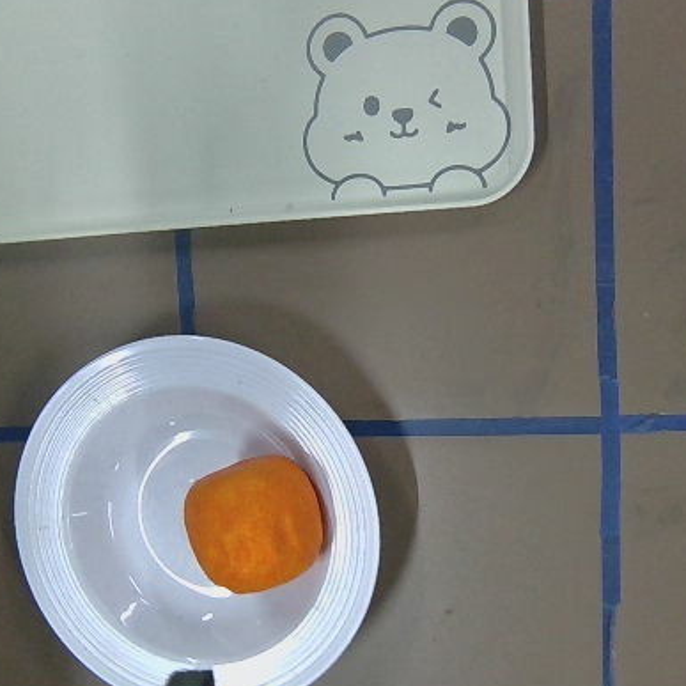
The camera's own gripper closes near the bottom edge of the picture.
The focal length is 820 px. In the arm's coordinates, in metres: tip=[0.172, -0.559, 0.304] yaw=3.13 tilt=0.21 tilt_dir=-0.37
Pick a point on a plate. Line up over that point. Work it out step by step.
Plate: at (163, 412)
Going straight down, the gripper lands at: (532, 465)
Offset right in the picture ~ -0.211 m
Offset up in the picture ~ 0.034 m
Picture right, in the arm's axes = (cos(yaw), sin(yaw)) = (cos(3.13), sin(3.13)) = (-1.000, 0.012)
Picture up, in the arm's axes = (-sin(yaw), cos(yaw)) = (-0.012, -1.000)
Move = offset right * picture right + offset up * picture up = -0.211 * (-1.000, 0.012) + 0.034 * (-0.012, -1.000) = (0.211, -0.037) m
Target = tip + move = (0.172, -0.559) + (0.211, -0.037) = (0.383, -0.596) m
Distance to move = sqrt(0.211**2 + (-0.037)**2) = 0.214 m
Already lined up (within 0.02 m)? 0.214 >= 0.02, so no
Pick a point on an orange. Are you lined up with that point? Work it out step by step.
Orange: at (254, 523)
Going straight down, the gripper lands at: (532, 465)
Offset right in the picture ~ -0.139 m
Offset up in the picture ~ -0.021 m
Picture right, in the arm's axes = (cos(yaw), sin(yaw)) = (cos(3.13), sin(3.13)) = (-1.000, 0.012)
Picture up, in the arm's axes = (-sin(yaw), cos(yaw)) = (-0.012, -1.000)
Move = offset right * picture right + offset up * picture up = -0.139 * (-1.000, 0.012) + (-0.021) * (-0.012, -1.000) = (0.139, 0.019) m
Target = tip + move = (0.172, -0.559) + (0.139, 0.019) = (0.311, -0.540) m
Distance to move = sqrt(0.139**2 + 0.019**2) = 0.140 m
Lined up (within 0.02 m)? 0.140 >= 0.02, so no
